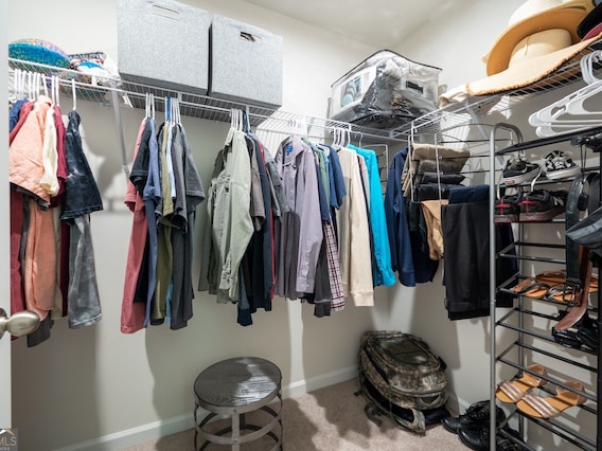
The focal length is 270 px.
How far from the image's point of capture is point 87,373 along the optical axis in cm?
134

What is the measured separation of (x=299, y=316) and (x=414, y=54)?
82.5 inches

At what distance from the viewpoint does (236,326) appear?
1.71m

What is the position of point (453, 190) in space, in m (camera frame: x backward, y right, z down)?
(-1.37, 0.74, -0.17)

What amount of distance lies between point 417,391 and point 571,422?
2.13 feet

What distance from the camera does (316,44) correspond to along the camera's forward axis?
1957mm

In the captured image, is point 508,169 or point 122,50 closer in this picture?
point 122,50

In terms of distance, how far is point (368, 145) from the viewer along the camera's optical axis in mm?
2039

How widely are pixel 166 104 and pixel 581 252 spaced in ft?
5.55

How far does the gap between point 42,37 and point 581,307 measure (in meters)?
2.51

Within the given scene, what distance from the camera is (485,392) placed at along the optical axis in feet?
5.39

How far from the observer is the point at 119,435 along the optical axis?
4.61 ft

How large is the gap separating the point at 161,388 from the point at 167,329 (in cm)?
33

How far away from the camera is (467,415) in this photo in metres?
1.58

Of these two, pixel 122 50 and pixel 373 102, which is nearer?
pixel 122 50

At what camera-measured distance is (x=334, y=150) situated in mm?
1424

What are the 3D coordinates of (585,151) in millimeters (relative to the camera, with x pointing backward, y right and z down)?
(-1208, 1199, -312)

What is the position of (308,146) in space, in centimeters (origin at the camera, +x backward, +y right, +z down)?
(-136, 3, -39)

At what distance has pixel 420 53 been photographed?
2.02 m

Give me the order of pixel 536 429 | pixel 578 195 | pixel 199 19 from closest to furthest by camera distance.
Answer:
pixel 578 195 < pixel 199 19 < pixel 536 429

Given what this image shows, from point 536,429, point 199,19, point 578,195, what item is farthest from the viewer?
point 536,429

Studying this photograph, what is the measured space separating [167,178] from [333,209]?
0.78m
